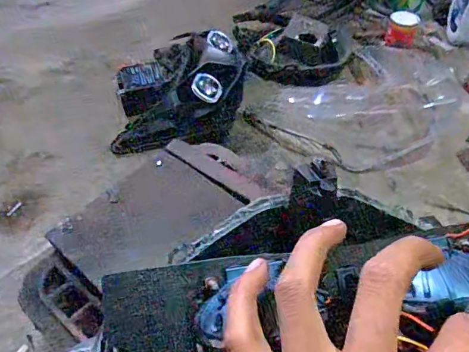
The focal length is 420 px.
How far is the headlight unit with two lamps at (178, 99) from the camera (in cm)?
95.0
